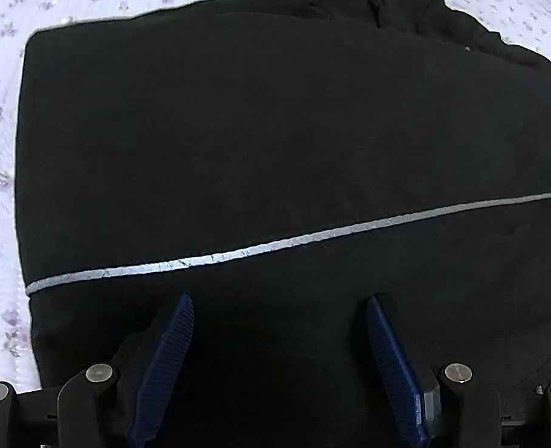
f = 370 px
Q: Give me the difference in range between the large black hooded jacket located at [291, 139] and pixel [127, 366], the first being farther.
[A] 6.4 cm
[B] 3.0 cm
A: [A]
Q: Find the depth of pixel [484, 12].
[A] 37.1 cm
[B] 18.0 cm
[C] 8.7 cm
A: [A]
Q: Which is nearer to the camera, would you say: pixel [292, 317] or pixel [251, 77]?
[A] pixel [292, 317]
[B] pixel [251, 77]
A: [A]
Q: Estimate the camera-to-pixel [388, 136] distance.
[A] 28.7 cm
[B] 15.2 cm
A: [B]
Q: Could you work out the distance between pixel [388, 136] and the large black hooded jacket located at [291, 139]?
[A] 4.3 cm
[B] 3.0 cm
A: [A]
